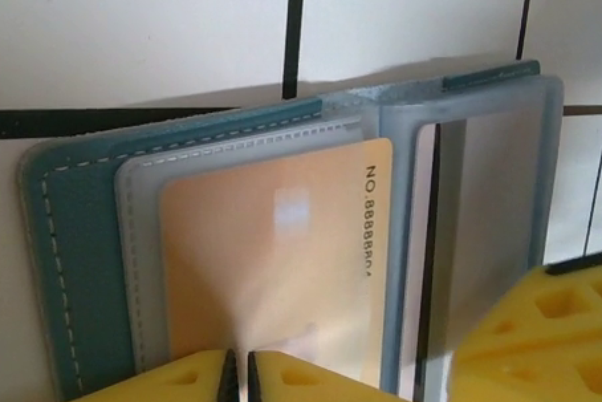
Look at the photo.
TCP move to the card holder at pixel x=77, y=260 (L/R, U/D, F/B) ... 2.4 cm left / 2.8 cm up / 0.5 cm back
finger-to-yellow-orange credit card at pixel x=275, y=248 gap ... 2.3 cm
